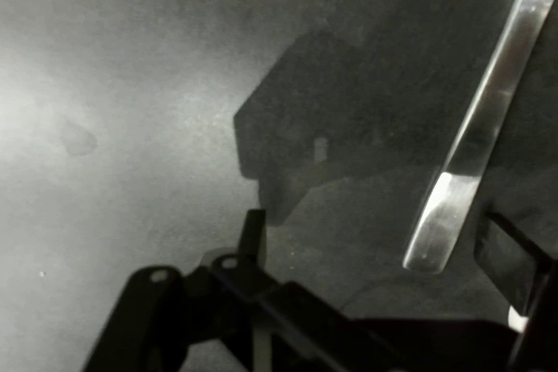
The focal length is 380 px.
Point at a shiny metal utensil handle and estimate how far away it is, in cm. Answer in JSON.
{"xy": [446, 220], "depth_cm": 16.2}
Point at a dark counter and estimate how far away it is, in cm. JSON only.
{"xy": [139, 152], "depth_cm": 15.7}
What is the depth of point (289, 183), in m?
0.160
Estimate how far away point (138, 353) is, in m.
0.079
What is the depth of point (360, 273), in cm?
18.1
